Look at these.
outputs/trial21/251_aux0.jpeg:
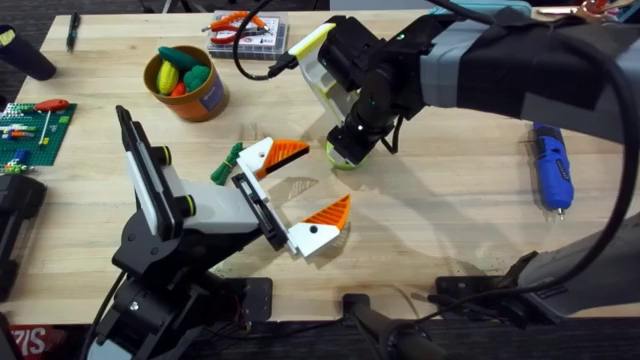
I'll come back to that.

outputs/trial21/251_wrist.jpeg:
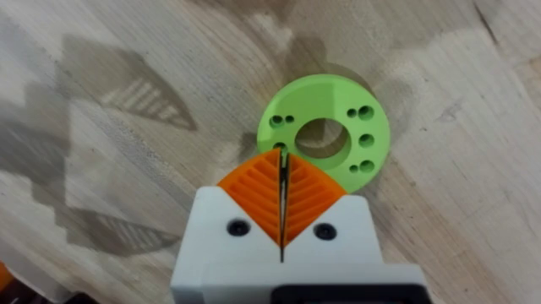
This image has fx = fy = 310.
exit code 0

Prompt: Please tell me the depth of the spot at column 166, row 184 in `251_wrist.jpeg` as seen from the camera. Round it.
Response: Estimated at 10 inches.

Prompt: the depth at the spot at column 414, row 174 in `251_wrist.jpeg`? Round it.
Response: I'd estimate 9 inches.

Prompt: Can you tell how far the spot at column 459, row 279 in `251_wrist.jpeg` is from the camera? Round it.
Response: Approximately 11 inches.

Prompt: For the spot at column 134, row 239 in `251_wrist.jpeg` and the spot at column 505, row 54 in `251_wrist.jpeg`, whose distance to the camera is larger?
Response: Looks like the spot at column 134, row 239 in `251_wrist.jpeg`.

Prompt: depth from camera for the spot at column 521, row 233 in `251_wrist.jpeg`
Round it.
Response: The depth is 10 inches.

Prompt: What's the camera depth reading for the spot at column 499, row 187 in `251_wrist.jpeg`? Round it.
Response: Close to 9 inches.

